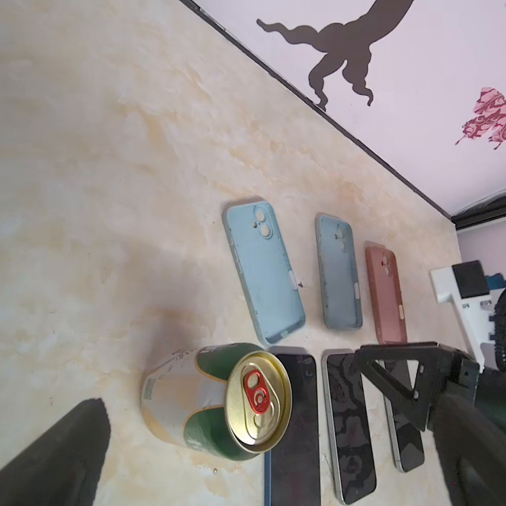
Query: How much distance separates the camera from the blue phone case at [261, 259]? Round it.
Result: 0.41 meters.
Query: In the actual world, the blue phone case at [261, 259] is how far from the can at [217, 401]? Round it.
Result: 0.21 meters.
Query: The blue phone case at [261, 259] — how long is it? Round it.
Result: 0.15 meters.
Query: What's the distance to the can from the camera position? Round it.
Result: 0.20 meters.
